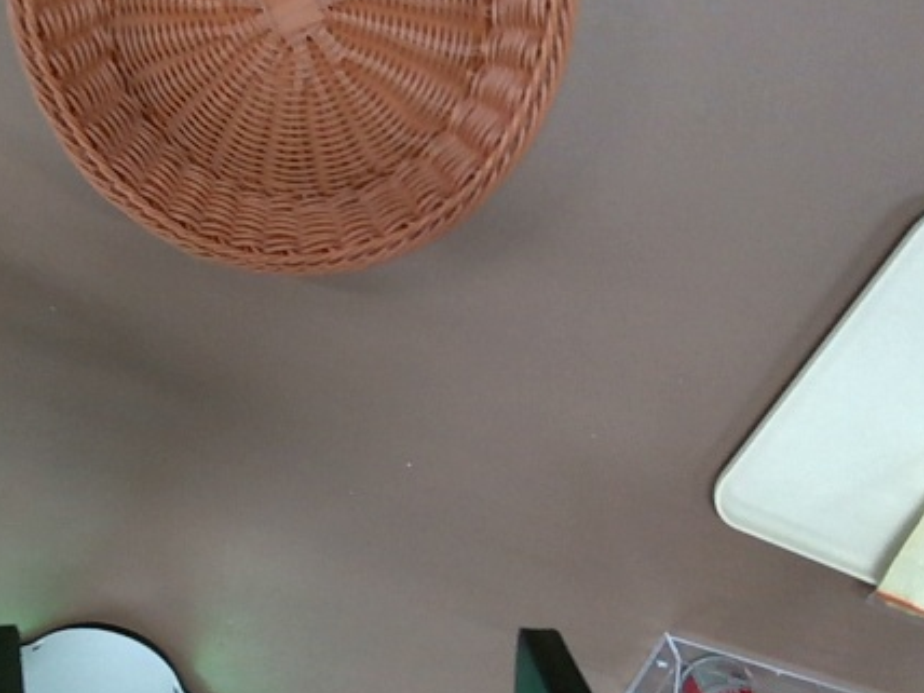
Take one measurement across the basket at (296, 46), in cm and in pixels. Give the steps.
True span: about 28.6 cm
Edges: (24, 58), (564, 58)
Apparent span = 564 - 24 = 540 px
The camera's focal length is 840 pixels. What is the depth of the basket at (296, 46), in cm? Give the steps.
Depth = focal length * true span / apparent span = 840 * 28.6 / 540 = 44.5 cm
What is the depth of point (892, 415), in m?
0.57
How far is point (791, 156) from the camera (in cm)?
50.0
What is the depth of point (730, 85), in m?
0.48
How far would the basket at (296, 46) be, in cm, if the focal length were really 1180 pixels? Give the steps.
Depth = focal length * true span / apparent span = 1180 * 28.6 / 540 = 62.5 cm
